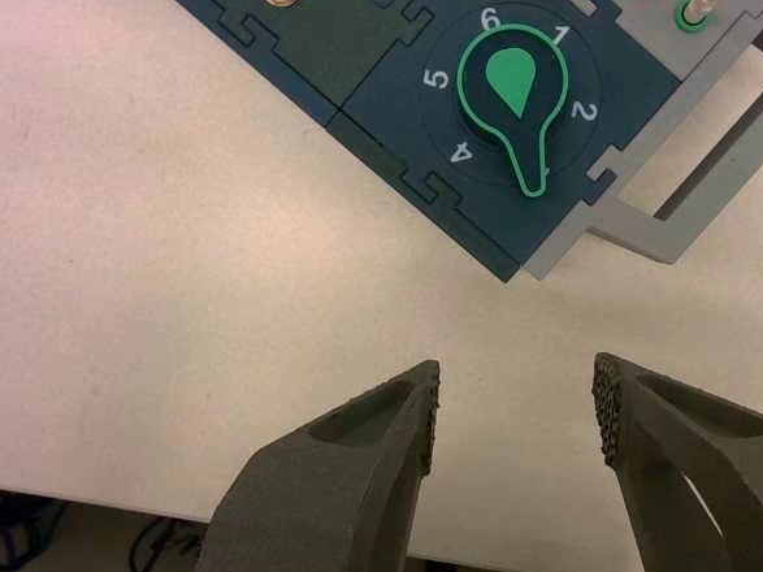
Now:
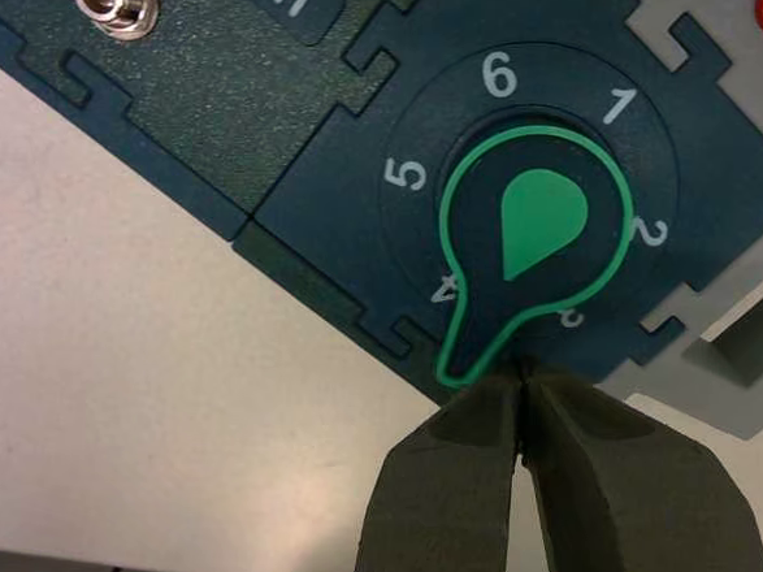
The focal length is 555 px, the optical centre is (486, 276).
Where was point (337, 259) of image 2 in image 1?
[391, 134]
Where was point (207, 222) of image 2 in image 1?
[312, 114]
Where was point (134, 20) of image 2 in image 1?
out of view
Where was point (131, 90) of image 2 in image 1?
[279, 35]
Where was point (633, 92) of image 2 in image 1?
[567, 28]
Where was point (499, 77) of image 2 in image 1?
[490, 21]
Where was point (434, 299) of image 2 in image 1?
[453, 160]
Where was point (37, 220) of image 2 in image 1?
[159, 191]
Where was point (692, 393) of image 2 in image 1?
[627, 225]
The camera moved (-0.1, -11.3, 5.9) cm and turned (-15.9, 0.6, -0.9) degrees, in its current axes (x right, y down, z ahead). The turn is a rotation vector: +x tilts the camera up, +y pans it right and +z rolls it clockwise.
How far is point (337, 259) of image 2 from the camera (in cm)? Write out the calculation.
In image 1: (391, 134)
Lens distortion: small
Corrected for the turn = (391, 134) rotated by (15.9, -0.6, 0.9) degrees = (377, -50)
Disparity in y = -50 - 259 = -309 px
Pixels from centre = -50 - 276 = -326 px
Depth = (focal length * move down - pixels from centre * move ahead) / disparity = (555 * (-11.3) - (-326) * 5.9) / (-309) = (-6271.5 - (-1923.4)) / (-309) = -4348.1 / (-309) = 14.1 cm
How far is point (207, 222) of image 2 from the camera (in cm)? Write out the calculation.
In image 1: (312, 114)
Lens distortion: small
Corrected for the turn = (312, 114) rotated by (15.9, -0.6, 0.9) degrees = (286, -77)
Disparity in y = -77 - 222 = -299 px
Pixels from centre = -77 - 276 = -353 px
Depth = (focal length * move down - pixels from centre * move ahead) / disparity = (555 * (-11.3) - (-353) * 5.9) / (-299) = (-6271.5 - (-2082.7)) / (-299) = -4188.8 / (-299) = 14.0 cm
